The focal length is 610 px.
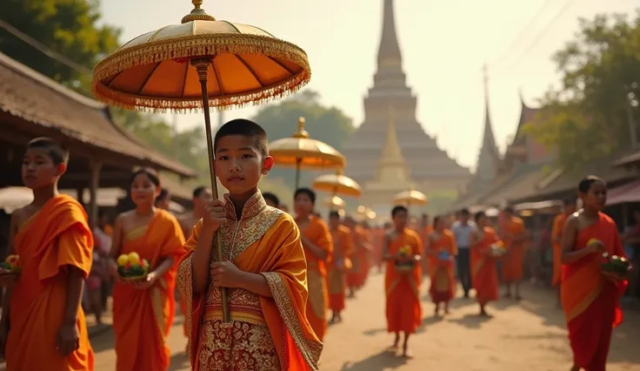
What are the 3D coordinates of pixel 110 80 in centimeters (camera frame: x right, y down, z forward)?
(-126, -63, 363)

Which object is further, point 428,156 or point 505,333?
point 428,156

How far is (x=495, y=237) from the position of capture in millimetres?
13094

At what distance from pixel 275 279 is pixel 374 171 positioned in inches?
1873

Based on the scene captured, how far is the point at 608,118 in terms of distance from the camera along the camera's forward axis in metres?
17.0

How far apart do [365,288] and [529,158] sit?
15443 millimetres

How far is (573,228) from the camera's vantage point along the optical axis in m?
5.81

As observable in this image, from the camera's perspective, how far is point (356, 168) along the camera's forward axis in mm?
50938

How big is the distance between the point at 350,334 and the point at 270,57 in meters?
7.02

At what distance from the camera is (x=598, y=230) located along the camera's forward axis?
5.80 metres

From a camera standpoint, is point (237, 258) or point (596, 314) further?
point (596, 314)

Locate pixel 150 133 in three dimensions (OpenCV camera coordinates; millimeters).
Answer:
(-12630, -3864, 45219)

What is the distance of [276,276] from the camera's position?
9.70ft

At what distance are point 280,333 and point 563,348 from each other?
6384 mm

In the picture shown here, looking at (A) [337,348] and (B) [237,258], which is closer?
(B) [237,258]

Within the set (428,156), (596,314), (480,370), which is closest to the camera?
(596,314)

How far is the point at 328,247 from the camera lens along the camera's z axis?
7586 millimetres

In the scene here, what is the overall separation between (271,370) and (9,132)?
775 cm

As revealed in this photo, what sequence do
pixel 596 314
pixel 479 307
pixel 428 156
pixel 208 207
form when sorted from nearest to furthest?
pixel 208 207
pixel 596 314
pixel 479 307
pixel 428 156

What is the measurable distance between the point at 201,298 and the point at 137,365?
2.28m

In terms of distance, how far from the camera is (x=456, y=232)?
14.3 metres

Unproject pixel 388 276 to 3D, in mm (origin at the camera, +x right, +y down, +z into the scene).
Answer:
(973, 1295, 8633)

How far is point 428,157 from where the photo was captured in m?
52.2
